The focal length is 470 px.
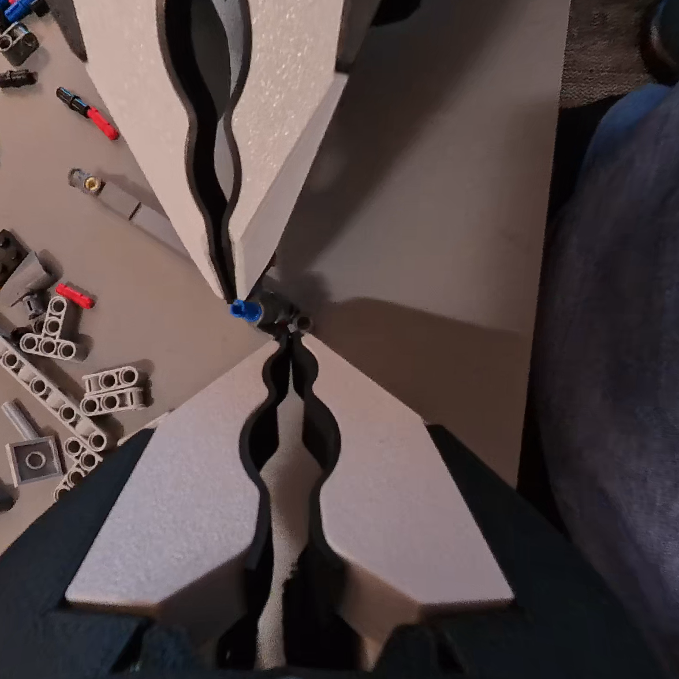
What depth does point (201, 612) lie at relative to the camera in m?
0.062

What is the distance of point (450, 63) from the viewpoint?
7.48 inches

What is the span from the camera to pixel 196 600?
0.198 feet

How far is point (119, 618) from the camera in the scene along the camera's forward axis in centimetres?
5.6

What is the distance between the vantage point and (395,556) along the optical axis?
0.068 m

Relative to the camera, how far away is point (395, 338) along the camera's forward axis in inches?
6.74

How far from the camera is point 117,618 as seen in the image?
5.6cm

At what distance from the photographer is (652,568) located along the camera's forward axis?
0.163 m

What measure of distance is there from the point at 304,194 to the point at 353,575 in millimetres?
148

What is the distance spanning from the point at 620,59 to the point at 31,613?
127.4cm

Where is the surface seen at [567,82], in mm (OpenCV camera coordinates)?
(436, -494, 1030)

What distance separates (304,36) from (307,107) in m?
0.012

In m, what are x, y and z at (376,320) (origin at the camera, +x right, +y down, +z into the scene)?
(0.012, -0.006, 0.173)

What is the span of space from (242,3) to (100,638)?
11.5cm

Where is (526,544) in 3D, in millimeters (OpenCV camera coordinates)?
(28, 32, 72)

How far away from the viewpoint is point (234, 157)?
0.114 meters
